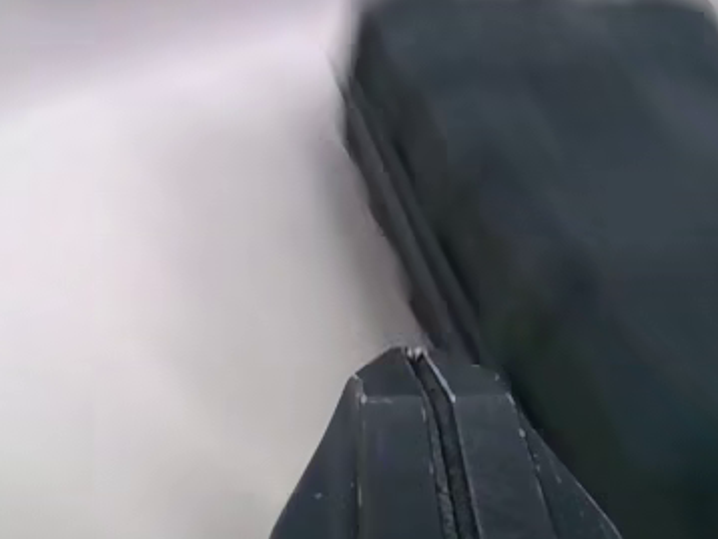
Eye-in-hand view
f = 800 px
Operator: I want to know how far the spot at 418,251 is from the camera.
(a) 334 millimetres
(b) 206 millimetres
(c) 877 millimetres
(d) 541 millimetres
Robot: (b) 206 millimetres
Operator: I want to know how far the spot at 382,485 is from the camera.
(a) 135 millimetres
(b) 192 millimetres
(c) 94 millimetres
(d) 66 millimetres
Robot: (d) 66 millimetres
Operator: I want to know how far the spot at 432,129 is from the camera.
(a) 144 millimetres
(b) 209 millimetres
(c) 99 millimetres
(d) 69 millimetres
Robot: (b) 209 millimetres
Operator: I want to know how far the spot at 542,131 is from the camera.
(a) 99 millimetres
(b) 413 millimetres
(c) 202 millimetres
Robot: (c) 202 millimetres
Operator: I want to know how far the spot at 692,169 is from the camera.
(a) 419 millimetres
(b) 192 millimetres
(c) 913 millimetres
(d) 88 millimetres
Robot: (b) 192 millimetres
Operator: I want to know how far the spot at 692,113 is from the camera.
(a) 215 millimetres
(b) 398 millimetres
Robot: (a) 215 millimetres
